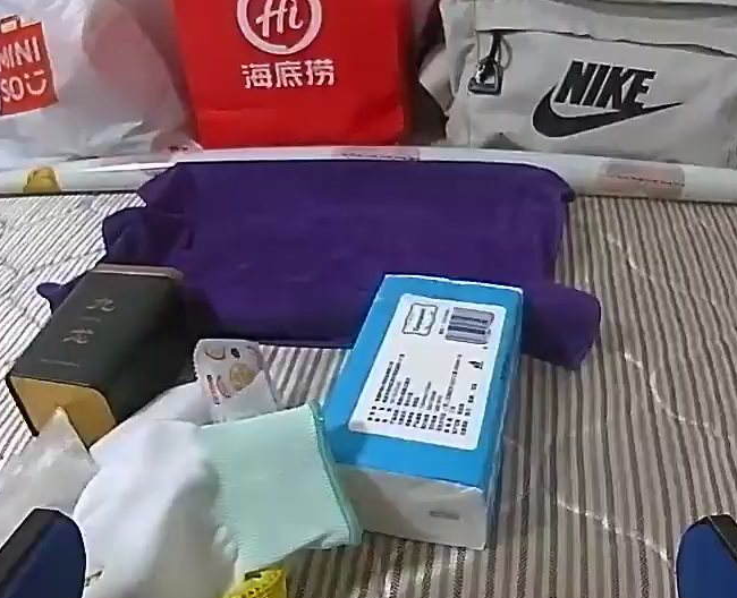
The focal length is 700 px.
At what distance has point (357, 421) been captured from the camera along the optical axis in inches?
13.54

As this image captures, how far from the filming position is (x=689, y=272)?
0.53m

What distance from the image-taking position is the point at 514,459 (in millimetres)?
392

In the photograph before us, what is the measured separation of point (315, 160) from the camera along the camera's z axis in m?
0.64

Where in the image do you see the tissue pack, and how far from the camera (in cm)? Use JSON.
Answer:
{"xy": [437, 401], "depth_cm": 35.0}

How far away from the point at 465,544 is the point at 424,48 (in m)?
0.55

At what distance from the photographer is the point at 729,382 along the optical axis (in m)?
0.42

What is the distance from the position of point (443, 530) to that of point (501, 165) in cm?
36.1

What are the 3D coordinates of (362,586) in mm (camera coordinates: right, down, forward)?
(-4, 146, 334)

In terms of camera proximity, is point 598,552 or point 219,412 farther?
point 219,412

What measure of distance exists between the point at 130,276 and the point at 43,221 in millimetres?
282

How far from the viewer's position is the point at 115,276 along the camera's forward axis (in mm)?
459

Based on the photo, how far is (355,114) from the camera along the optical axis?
2.272ft

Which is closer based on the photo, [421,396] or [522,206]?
[421,396]

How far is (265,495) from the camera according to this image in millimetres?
306

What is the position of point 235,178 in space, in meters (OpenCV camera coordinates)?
(-0.124, -0.113, 0.639)

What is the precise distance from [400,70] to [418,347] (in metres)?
0.38

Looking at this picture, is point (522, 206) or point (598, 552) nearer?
point (598, 552)

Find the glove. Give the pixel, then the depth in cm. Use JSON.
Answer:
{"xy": [151, 532], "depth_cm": 28.3}
